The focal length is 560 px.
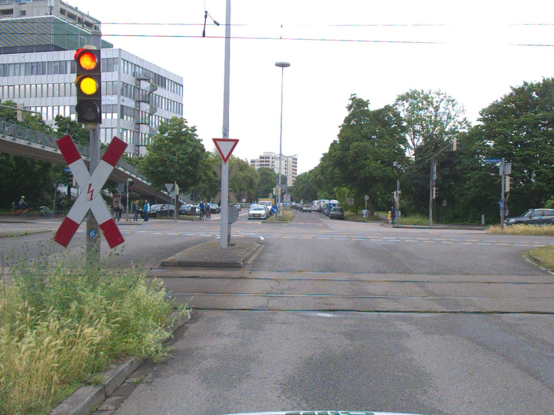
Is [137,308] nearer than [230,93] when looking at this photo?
Yes

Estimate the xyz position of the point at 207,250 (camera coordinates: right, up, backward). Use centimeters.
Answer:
(-201, -120, -1635)

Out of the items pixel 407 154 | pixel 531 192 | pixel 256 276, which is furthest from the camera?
pixel 407 154

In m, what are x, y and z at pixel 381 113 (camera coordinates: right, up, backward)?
(12.51, 10.68, -66.27)

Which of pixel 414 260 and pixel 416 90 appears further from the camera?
pixel 416 90

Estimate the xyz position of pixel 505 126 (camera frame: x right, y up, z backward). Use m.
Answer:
(22.03, 7.48, -53.11)

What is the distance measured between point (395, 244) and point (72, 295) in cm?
1490

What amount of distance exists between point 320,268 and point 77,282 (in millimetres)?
8149

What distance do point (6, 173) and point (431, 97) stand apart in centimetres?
4805

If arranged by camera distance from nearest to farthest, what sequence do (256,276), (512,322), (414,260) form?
1. (512,322)
2. (256,276)
3. (414,260)

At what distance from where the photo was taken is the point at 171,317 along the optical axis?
23.0ft

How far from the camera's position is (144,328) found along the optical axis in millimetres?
5840

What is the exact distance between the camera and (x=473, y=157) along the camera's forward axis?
5534 centimetres

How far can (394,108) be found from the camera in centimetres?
7063

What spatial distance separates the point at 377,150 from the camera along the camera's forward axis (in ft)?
212

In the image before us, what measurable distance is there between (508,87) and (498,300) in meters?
52.4

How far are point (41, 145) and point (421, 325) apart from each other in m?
51.3

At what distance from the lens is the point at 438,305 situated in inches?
345

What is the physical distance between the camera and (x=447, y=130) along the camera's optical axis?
6406 cm

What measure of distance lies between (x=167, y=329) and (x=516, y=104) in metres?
54.2

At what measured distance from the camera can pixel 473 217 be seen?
5864 cm

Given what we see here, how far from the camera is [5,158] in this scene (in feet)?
168

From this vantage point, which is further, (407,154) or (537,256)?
(407,154)
